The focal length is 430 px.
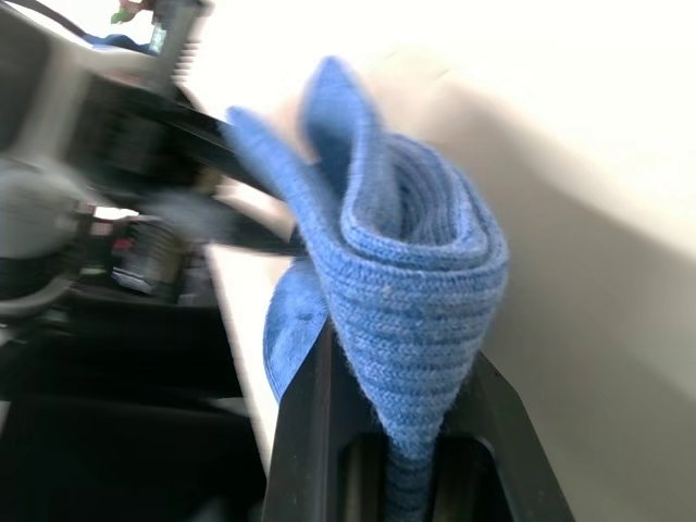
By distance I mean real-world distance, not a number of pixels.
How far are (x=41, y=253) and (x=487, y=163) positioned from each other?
0.803 feet

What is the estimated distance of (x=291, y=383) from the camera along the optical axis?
0.07m

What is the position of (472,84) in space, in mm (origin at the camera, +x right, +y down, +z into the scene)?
(37, -53, 126)

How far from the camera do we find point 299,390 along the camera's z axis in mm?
66

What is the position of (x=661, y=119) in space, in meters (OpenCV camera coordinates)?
(0.063, -0.028, 0.083)

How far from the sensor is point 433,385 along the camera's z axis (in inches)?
2.23

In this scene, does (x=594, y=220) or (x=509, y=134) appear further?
(x=509, y=134)

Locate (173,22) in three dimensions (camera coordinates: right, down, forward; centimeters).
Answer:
(-5.7, -7.8, 13.7)

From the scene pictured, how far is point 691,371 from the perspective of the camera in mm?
73

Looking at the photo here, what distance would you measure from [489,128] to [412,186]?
52 millimetres

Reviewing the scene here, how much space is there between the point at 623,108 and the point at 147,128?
0.443 ft

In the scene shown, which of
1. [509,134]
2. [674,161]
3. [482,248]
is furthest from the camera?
[509,134]

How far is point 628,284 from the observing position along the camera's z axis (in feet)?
0.27

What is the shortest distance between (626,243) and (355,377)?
0.205 feet

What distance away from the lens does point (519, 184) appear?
0.11m

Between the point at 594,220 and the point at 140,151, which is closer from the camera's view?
the point at 594,220

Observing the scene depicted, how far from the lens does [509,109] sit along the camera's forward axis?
0.11 metres

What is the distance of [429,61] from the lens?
0.14 metres

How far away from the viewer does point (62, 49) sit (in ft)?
0.43

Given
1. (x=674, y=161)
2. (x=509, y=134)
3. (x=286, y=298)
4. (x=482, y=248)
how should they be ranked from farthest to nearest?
(x=286, y=298), (x=509, y=134), (x=674, y=161), (x=482, y=248)

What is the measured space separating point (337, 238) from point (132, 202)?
116 millimetres

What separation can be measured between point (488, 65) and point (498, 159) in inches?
1.21

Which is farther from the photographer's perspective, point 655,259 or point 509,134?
point 509,134
